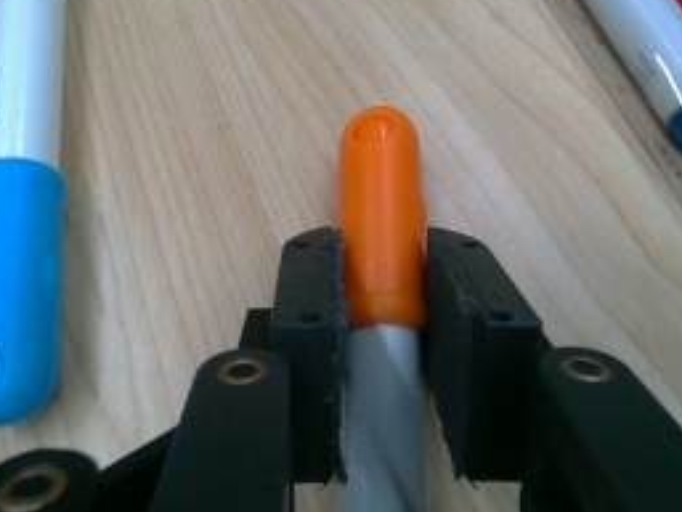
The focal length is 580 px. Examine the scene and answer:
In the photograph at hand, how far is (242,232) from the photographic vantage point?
11.9cm

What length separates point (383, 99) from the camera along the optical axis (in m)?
0.133

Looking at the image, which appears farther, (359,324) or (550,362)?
(359,324)

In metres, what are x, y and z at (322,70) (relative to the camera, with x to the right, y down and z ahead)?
(-0.004, -0.044, 0.136)

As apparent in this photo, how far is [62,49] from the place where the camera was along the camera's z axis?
0.129 metres

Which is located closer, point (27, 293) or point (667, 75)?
point (27, 293)

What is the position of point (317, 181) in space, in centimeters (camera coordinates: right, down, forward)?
(-0.5, -1.6, 12.4)

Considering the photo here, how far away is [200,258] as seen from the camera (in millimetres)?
117

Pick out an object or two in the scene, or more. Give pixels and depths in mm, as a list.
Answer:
- orange-capped marker (380, 218): 95 mm

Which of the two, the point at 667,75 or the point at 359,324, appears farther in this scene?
the point at 667,75

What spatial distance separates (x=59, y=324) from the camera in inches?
4.13

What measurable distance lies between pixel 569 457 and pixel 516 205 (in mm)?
71

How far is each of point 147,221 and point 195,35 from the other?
0.051 m

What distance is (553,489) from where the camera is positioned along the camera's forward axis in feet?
0.229

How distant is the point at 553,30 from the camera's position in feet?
0.468

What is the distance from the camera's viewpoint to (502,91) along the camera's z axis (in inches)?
5.31

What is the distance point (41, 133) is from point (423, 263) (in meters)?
0.081

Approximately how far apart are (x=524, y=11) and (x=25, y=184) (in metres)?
0.123
